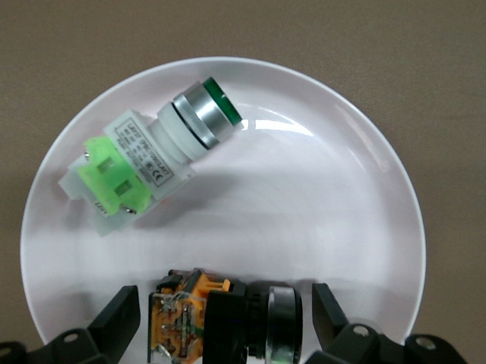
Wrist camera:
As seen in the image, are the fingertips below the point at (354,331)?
no
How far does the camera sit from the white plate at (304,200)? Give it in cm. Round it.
14 cm
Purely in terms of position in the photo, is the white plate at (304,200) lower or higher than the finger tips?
higher
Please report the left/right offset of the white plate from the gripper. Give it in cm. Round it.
4 cm right
